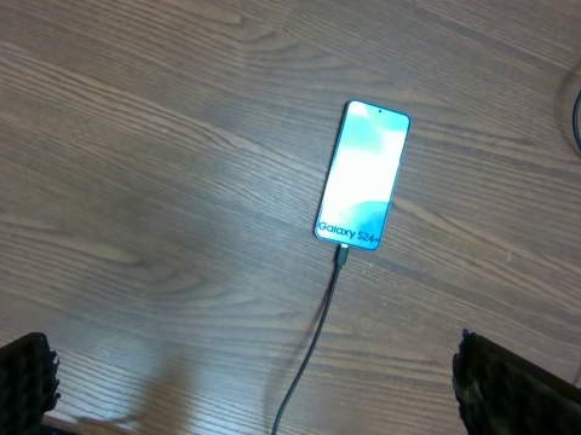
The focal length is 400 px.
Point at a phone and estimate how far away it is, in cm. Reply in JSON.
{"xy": [373, 127], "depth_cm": 43.2}
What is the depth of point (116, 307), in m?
0.42
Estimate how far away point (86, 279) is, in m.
0.42
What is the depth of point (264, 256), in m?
0.43
